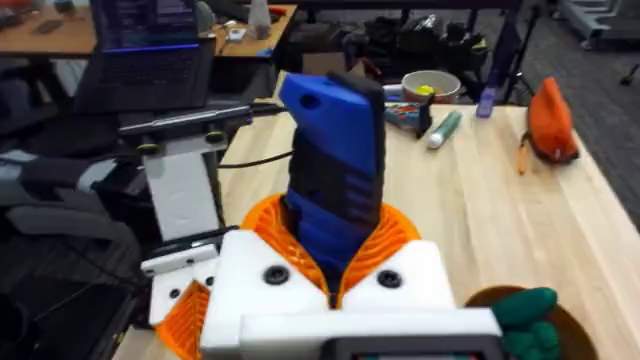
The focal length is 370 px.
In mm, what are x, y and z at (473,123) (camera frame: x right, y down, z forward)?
(350, -119, 861)

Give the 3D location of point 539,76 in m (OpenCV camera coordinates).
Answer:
(1.695, -0.773, 2.887)

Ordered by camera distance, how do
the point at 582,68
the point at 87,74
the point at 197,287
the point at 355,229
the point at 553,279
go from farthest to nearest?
the point at 582,68, the point at 87,74, the point at 553,279, the point at 197,287, the point at 355,229

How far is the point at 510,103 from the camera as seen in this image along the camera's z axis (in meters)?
2.436

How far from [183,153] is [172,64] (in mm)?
824

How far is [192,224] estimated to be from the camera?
382 mm

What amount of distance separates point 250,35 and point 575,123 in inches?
84.46

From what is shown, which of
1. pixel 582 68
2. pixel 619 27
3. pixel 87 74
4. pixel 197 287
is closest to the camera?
pixel 197 287

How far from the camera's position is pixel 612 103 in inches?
101.26

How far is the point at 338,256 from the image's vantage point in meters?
0.166

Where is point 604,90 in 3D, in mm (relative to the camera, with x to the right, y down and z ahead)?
(2068, -620, 2704)

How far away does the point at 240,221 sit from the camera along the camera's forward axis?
2.147 ft

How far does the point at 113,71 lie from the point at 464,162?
3.283ft

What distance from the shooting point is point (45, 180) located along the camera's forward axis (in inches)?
17.95

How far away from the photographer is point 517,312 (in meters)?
0.413

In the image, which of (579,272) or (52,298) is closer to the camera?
(579,272)

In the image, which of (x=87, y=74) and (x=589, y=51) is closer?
(x=87, y=74)

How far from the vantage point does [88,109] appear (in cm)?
100.8

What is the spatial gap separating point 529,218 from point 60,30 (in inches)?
80.59

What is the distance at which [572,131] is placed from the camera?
742mm

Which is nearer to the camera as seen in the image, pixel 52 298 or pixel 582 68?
pixel 52 298

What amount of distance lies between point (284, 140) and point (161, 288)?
50.9cm

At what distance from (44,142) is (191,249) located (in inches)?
60.86
